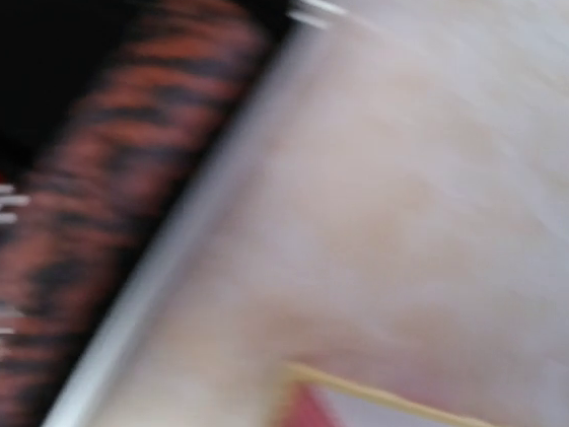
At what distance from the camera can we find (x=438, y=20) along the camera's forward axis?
0.20 m

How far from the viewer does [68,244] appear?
0.13 meters

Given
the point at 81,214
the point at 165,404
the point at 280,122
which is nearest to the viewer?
the point at 81,214

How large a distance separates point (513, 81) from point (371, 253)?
93mm

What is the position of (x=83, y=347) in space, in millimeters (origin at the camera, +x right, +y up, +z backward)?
(-57, -38, -140)

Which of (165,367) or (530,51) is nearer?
(165,367)

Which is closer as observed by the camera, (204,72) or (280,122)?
(204,72)

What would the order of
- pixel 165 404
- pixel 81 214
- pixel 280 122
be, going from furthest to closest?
pixel 280 122 > pixel 165 404 > pixel 81 214

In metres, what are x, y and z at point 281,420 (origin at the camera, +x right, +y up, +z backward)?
(-0.001, -0.065, -0.157)

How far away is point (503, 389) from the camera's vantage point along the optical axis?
168mm

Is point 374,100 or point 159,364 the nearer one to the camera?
point 159,364

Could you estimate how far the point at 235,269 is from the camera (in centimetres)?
17.3

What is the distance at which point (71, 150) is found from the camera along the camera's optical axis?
0.14 metres

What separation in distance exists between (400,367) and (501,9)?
15.2 cm

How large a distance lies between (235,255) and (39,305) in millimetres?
68

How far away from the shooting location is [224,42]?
150 mm

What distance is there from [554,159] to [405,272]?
77 millimetres

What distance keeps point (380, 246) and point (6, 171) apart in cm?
12.8

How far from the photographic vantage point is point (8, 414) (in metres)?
0.13

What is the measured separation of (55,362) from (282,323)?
2.86 inches

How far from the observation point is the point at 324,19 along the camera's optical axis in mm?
197

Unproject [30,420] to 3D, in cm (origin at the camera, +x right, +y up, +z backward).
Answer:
(-7.2, -5.9, -13.2)

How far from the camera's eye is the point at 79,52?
0.17m
